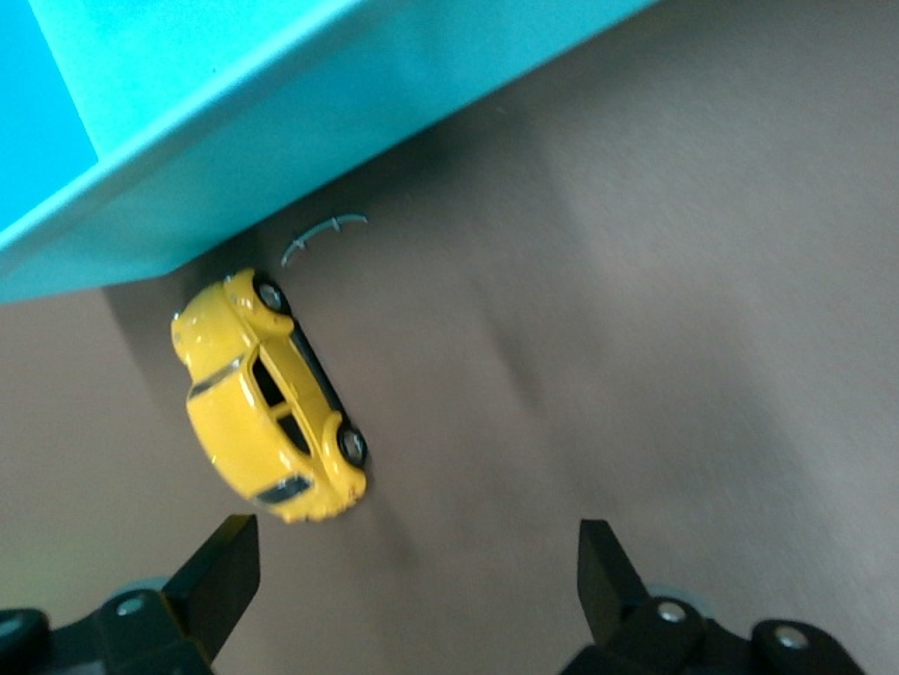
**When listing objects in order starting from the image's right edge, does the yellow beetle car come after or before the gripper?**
after

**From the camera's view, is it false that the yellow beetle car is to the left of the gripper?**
no

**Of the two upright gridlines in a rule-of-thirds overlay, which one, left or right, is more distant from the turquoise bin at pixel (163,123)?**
right

